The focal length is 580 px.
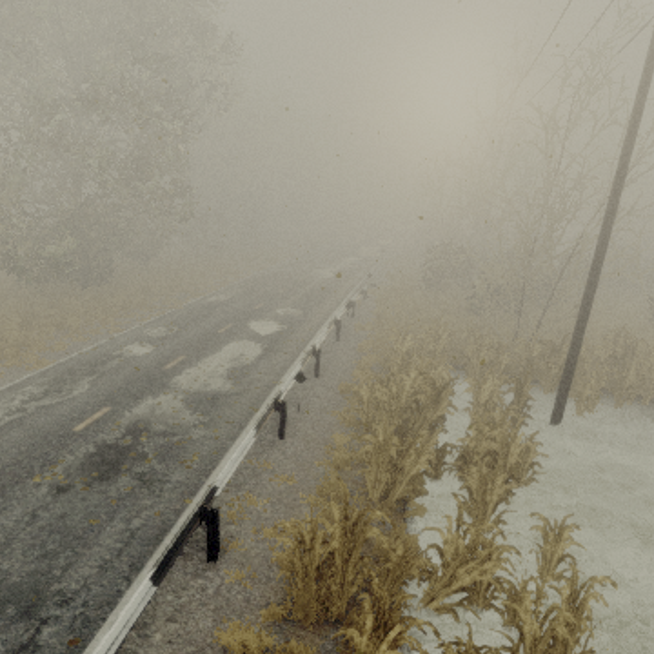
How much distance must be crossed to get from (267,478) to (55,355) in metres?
11.1

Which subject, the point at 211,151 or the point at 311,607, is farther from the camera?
the point at 211,151

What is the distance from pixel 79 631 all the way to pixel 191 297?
2455 cm

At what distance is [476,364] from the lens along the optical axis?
19314mm

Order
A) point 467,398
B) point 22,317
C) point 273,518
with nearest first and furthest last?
point 273,518, point 467,398, point 22,317

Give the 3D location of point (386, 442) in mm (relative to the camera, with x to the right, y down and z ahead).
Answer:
(1060, 2201, 10977)

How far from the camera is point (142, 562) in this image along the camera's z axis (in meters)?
8.41

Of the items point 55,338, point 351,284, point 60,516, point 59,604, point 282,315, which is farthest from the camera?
point 351,284

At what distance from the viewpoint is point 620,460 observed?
49.1ft

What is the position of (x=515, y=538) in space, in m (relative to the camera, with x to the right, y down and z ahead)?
(3.54, 4.08, 11.25)

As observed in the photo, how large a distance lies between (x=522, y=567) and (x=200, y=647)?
237 inches

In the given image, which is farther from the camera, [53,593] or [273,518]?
[273,518]

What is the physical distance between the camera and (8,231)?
2419cm

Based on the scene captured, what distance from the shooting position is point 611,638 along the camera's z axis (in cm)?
884

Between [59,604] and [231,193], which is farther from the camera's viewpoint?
[231,193]

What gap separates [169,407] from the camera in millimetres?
14393

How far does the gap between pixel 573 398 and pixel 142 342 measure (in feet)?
47.7

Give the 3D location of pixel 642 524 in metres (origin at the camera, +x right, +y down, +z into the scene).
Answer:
(6.28, 4.02, 12.13)
